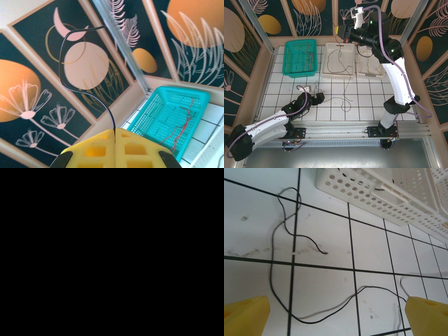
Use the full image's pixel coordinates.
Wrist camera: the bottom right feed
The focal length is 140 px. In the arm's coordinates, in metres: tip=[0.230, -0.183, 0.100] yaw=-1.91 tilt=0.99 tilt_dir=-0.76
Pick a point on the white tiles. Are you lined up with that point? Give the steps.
White tiles: pixel (322, 287)
Where the gripper would land if it went straight down: (296, 306)
Error right in the image ≈ 0.032 m
Error up in the image ≈ 0.026 m
Image right, in the arm's axes = (cos(yaw), sin(yaw)) = (cos(-1.91), sin(-1.91)) = (-0.333, -0.943)
Image up, in the arm's axes = (-sin(yaw), cos(yaw)) = (0.943, -0.333)
Move = error right × image right + error up × image up = 0.032 × (-0.333, -0.943) + 0.026 × (0.943, -0.333) = (0.014, -0.039) m
Target = tip + move = (0.230, -0.183) + (0.014, -0.039) = (0.244, -0.222) m
Length of the move = √(0.014² + (-0.039)²) = 0.041 m
Lined up (within 0.02 m)? 0.041 ≥ 0.02, so no
